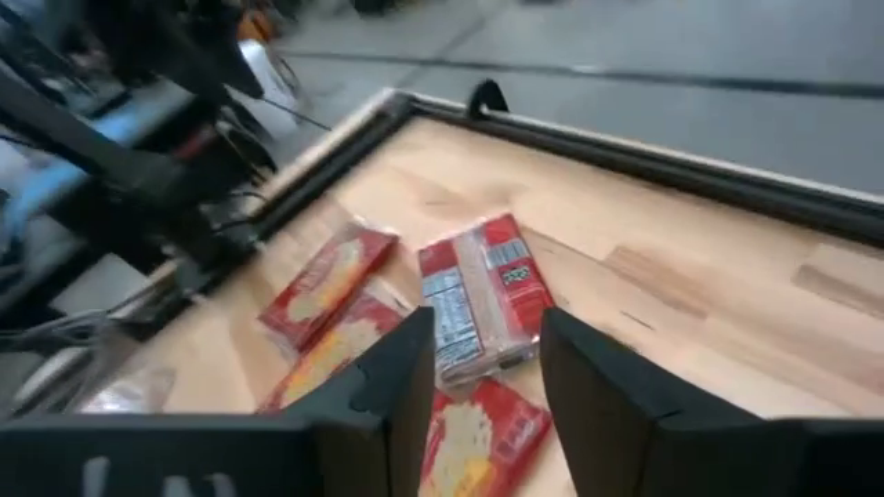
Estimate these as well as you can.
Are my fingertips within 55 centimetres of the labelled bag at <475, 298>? Yes.
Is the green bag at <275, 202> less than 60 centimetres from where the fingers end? Green bag not visible.
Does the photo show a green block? No.
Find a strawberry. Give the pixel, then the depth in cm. Strawberry not visible.
